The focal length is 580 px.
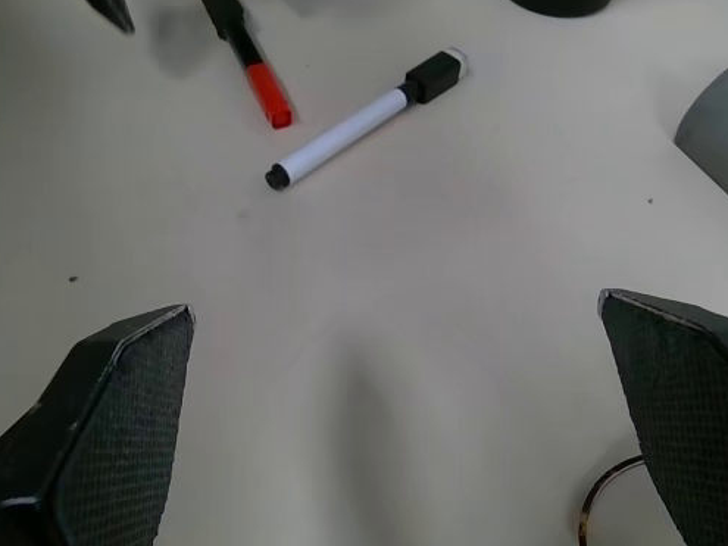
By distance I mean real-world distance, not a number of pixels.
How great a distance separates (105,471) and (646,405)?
7.4cm

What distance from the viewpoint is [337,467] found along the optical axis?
0.159m

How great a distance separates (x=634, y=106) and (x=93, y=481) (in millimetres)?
266

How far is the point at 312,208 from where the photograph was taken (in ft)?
0.706

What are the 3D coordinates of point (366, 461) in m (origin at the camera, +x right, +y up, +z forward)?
(0.001, -0.052, 0.160)

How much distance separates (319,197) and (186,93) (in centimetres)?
8.4

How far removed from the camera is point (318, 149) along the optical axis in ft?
0.734

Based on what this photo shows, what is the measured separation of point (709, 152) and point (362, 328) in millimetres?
153

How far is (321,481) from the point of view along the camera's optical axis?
156 mm

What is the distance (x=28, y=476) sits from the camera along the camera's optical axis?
5.5 cm

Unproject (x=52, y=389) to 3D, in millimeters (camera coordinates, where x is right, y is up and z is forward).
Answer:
(-36, -13, 65)

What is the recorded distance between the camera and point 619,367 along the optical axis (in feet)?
0.318

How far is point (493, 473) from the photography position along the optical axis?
159 millimetres

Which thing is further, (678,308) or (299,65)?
(299,65)

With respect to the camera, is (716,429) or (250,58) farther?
(250,58)

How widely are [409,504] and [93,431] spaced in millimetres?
111

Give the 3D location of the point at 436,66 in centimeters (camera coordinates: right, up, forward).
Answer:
(3.1, 8.8, 25.1)

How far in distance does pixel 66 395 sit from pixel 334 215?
0.509 ft

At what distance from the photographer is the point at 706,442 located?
2.86 inches

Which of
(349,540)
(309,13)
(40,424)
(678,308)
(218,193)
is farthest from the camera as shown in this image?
(309,13)

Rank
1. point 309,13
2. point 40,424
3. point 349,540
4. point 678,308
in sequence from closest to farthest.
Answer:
1. point 40,424
2. point 678,308
3. point 349,540
4. point 309,13

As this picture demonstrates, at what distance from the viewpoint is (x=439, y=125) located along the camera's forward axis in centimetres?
24.6
